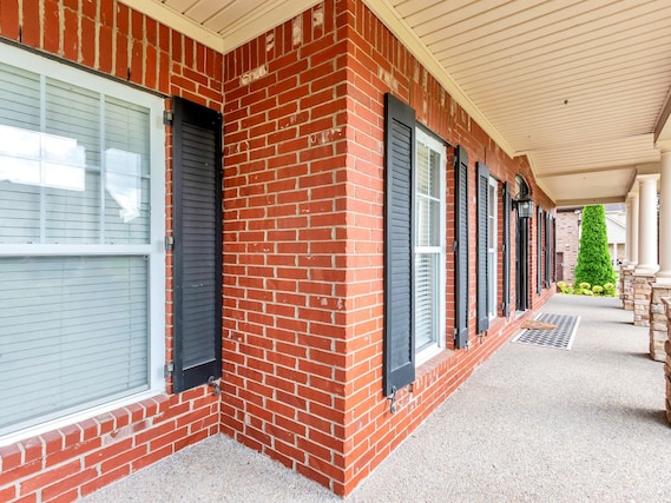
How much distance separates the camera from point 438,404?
2988 millimetres

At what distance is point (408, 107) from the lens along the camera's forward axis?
7.88 ft

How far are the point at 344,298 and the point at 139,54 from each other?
174 cm

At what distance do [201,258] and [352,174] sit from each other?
1.13 m

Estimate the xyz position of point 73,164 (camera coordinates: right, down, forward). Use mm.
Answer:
(-1336, -445, 1829)

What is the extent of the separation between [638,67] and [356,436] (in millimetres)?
3382

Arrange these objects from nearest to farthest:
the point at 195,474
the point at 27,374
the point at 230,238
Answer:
the point at 27,374 < the point at 195,474 < the point at 230,238

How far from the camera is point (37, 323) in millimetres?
1723

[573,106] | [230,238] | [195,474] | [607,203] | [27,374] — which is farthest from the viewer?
[607,203]

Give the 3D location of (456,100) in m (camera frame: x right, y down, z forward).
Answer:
(1.09, -1.36, 3.35)

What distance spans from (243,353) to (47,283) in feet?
3.72

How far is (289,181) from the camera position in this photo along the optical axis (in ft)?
6.91

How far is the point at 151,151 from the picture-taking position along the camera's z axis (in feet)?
6.92

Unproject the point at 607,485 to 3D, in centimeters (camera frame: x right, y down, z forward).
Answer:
(148, 128, 206)

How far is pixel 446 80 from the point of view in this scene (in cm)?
301

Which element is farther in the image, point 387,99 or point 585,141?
point 585,141

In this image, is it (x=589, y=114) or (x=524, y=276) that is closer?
(x=589, y=114)

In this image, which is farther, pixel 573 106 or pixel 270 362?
pixel 573 106

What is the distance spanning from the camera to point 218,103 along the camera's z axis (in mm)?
2435

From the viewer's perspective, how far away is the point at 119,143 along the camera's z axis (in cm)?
200

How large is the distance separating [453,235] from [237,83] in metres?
2.15

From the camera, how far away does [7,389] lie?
5.38 feet

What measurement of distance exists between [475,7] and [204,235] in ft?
6.91
